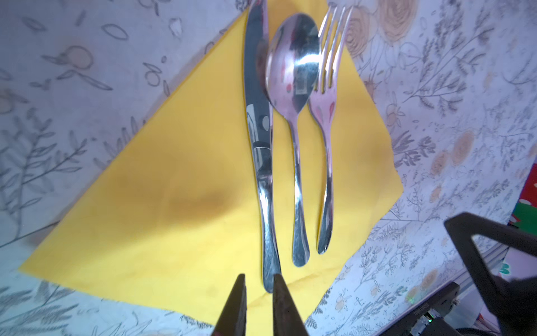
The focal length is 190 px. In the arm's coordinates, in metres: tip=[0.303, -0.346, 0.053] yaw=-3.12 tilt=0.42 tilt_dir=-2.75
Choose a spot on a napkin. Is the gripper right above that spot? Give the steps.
Napkin: pixel (155, 240)
Spot straight below the gripper: (235, 237)
Gap right in the image: about -0.047 m
Gap up in the image: about 0.011 m
Image right, in the arm's axes = (cos(yaw), sin(yaw)) = (cos(-3.12), sin(-3.12)) = (-1.000, -0.022)
Image up, in the arm's axes = (-sin(yaw), cos(yaw)) = (0.022, -1.000)
Move = gap right * image right + gap up * image up = -0.047 * (-1.000, -0.022) + 0.011 * (0.022, -1.000) = (0.047, -0.010) m
Target = tip + move = (0.303, -0.346) + (0.047, -0.010) = (0.350, -0.356) m
Distance to move = sqrt(0.047^2 + (-0.010)^2) = 0.048 m
Lined up (within 0.02 m)? 0.048 >= 0.02, so no
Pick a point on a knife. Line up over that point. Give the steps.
Knife: pixel (256, 36)
Spot straight below the gripper: (235, 237)
Gap right in the image: about 0.014 m
Gap up in the image: about 0.112 m
Image right, in the arm's axes = (cos(yaw), sin(yaw)) = (cos(-3.12), sin(-3.12)) = (-1.000, -0.022)
Image up, in the arm's axes = (-sin(yaw), cos(yaw)) = (0.022, -1.000)
Move = gap right * image right + gap up * image up = 0.014 * (-1.000, -0.022) + 0.112 * (0.022, -1.000) = (-0.012, -0.112) m
Target = tip + move = (0.303, -0.346) + (-0.012, -0.112) = (0.291, -0.458) m
Distance to move = sqrt((-0.012)^2 + (-0.112)^2) = 0.113 m
Lined up to begin with (within 0.02 m)? 0.113 >= 0.02, so no
